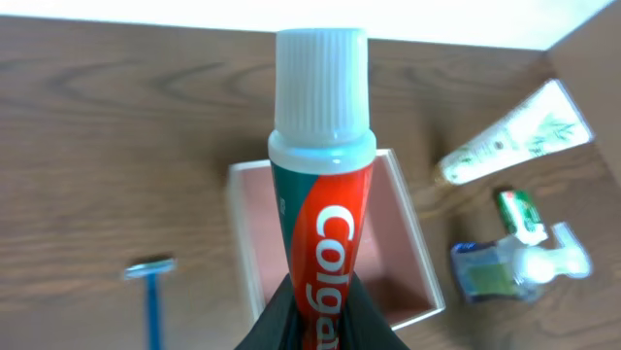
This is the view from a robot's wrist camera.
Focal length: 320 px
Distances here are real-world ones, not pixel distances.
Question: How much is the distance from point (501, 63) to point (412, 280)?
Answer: 581 millimeters

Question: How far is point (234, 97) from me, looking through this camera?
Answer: 449 millimeters

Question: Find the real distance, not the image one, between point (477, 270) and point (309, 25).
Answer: 451 millimeters

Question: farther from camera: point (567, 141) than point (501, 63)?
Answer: no

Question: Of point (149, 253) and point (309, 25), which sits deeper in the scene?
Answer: point (309, 25)

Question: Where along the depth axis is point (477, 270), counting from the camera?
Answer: 419 millimeters

